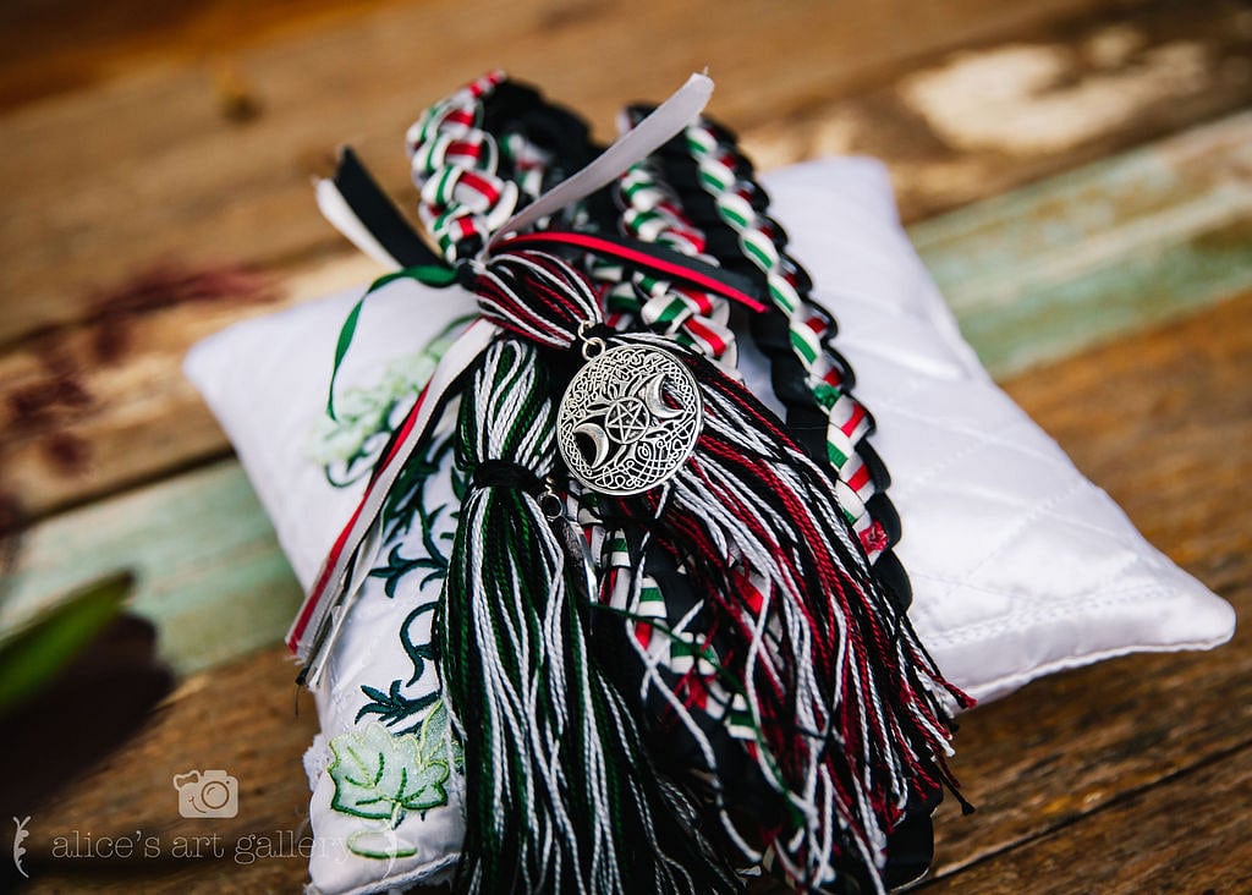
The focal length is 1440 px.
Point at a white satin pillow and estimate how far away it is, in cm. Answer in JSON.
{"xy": [922, 391], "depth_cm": 31.7}
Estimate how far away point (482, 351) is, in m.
0.305
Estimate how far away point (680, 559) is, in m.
0.272
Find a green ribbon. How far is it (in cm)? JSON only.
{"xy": [355, 314], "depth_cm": 31.4}
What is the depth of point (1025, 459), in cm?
30.8
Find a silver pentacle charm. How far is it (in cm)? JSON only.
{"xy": [629, 419], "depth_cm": 27.2}
